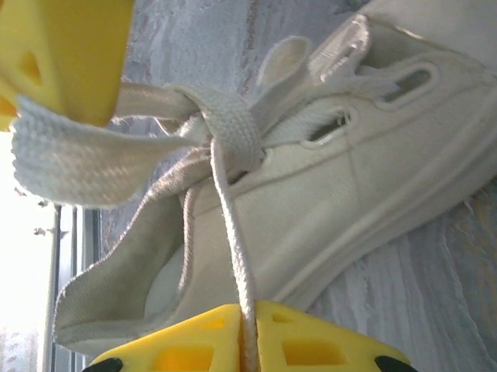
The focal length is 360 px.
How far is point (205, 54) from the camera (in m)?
0.31
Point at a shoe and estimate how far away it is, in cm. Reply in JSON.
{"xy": [382, 127], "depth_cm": 13.0}
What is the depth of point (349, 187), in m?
0.13
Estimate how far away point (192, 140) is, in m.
0.11
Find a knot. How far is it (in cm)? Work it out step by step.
Location: (228, 117)
Edges: (202, 88), (259, 163)
Apparent size = √((259 - 202)² + (163 - 88)²) = 94 px
Physical size ≈ 3.3 cm
Depth = focal length · physical size / apparent size = 360 · 3.3 / 94 = 12.6 cm
